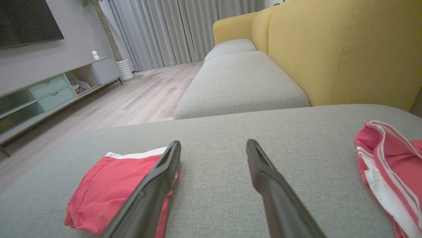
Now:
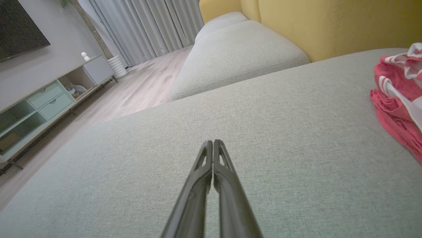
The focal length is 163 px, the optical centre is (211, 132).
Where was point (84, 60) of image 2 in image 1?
[94, 58]
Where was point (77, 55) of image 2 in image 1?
[87, 52]
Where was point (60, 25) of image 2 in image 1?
[77, 22]
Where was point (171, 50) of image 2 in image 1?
[179, 63]
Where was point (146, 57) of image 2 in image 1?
[154, 65]
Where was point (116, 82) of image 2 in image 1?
[120, 84]
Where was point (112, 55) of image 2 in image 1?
[121, 58]
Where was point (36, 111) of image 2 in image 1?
[36, 100]
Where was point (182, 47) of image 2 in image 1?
[191, 62]
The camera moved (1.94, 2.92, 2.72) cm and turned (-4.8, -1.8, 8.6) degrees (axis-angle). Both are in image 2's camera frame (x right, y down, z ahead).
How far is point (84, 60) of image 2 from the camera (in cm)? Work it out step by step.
Match in image 1: (94, 58)
Lens distortion: small
Corrected for the turn = (94, 58) rotated by (4.8, 1.8, -8.6) degrees = (87, 61)
Parallax in x = 87 - 84 = 3 px, too small to triangulate
Estimated depth ≈ 254.2 cm
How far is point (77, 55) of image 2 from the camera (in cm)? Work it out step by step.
Match in image 1: (87, 52)
Lens distortion: too large to triangulate
Estimated depth ≈ 254.5 cm
